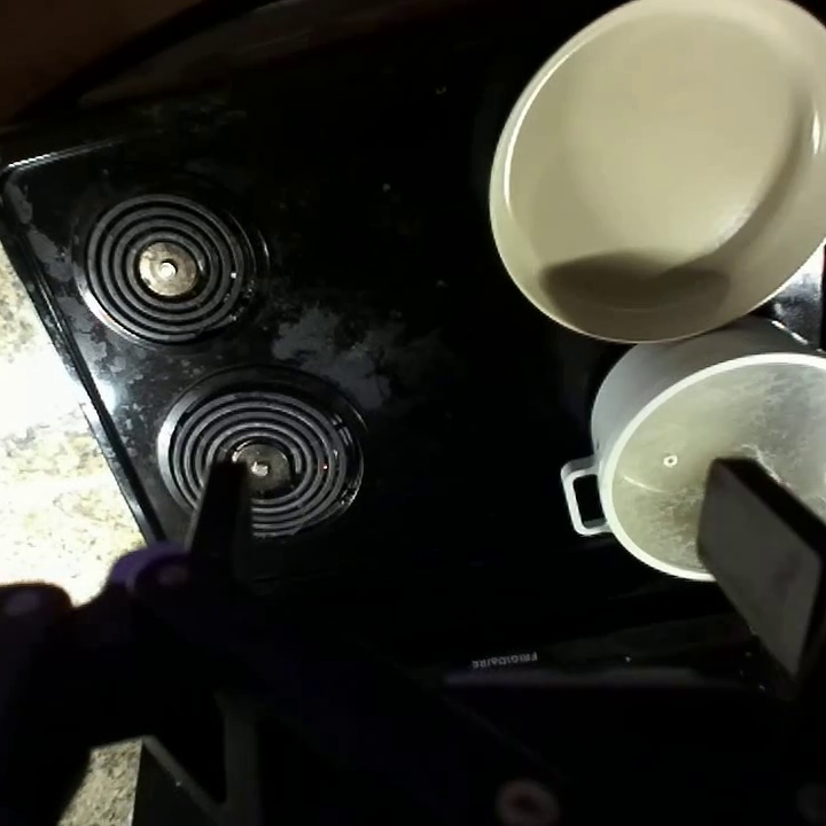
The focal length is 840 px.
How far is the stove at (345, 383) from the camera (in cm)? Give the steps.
True size ≈ 58.4 cm
Edge pixels: (245, 76), (426, 628)
Size in pixels = √((426 - 245)² + (628 - 76)²) = 581 px
Distance from the camera = focal length × true size / size in pixels = 840 × 58.4 / 581 = 84.4 cm
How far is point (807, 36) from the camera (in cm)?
64.1
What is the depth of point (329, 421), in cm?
88.7
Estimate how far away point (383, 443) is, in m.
0.902
